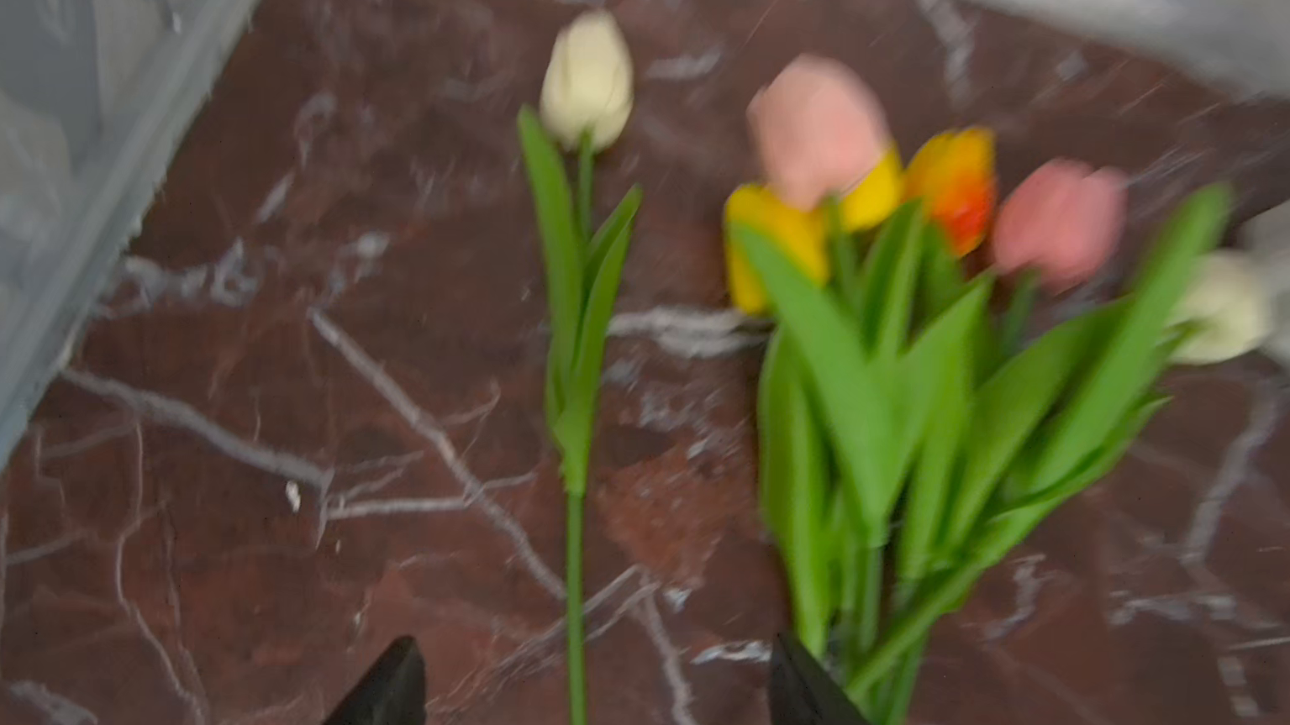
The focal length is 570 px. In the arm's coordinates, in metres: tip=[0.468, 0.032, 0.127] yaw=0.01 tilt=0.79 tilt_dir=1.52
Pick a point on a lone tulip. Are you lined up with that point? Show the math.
Lone tulip: at (588, 81)
Where the gripper would land if lowered vertically: (569, 611)
Error right in the image ≈ 0.005 m
Error up in the image ≈ 0.173 m
Image right, in the arm's axes = (cos(yaw), sin(yaw)) = (cos(0.01), sin(0.01)) = (1.000, 0.010)
Image up, in the arm's axes = (-sin(yaw), cos(yaw)) = (-0.010, 1.000)
Move = error right · image right + error up · image up = 0.005 · (1.000, 0.010) + 0.173 · (-0.010, 1.000) = (0.003, 0.173) m
Target = tip + move = (0.468, 0.032) + (0.003, 0.173) = (0.471, 0.205) m
Length of the move = √(0.003² + 0.173²) = 0.173 m
Lined up (within 0.02 m)? 0.173 ≥ 0.02, so no
